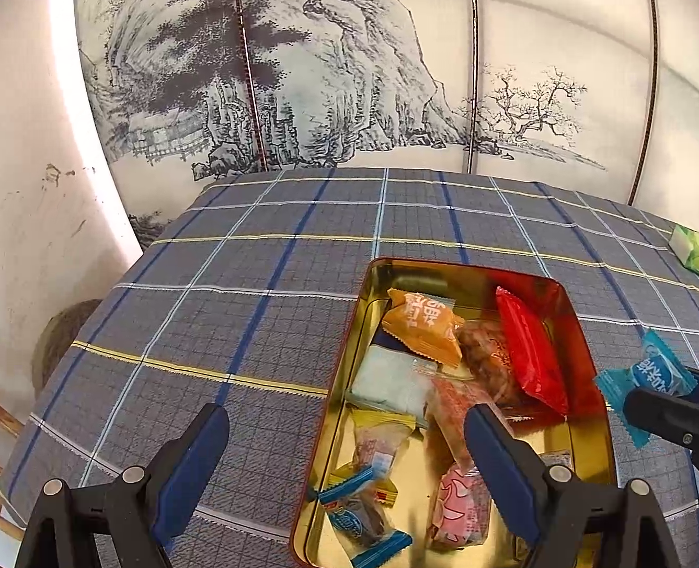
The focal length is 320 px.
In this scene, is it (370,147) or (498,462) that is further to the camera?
(370,147)

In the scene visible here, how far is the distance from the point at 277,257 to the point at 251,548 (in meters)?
0.306

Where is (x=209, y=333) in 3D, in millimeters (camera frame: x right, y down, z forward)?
(-134, 45, 284)

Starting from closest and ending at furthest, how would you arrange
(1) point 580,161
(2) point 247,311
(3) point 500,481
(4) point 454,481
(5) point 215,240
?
1. (3) point 500,481
2. (4) point 454,481
3. (2) point 247,311
4. (5) point 215,240
5. (1) point 580,161

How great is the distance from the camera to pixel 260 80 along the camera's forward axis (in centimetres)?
59.9

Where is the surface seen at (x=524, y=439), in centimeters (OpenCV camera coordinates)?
(12.8, 10.8, 18.8)

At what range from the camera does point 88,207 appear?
727 mm

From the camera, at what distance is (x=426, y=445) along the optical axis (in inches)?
7.63

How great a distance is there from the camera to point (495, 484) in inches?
2.94

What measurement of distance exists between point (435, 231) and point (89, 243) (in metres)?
0.970

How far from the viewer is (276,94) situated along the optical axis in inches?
24.51

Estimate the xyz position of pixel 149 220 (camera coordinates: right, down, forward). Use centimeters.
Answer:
(-60.9, -21.0, 83.6)

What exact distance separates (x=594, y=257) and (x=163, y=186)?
982 millimetres

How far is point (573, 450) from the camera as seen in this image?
0.167m

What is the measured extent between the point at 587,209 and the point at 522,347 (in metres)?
0.481

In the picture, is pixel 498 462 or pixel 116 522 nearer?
pixel 116 522

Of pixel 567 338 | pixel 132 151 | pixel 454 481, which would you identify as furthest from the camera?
pixel 132 151

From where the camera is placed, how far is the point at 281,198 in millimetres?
521

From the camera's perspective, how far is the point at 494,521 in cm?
14.4

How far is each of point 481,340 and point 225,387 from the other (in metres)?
0.206

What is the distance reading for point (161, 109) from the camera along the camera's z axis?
24.46 inches

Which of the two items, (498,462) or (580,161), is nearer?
(498,462)

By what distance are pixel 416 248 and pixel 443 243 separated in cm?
3.6
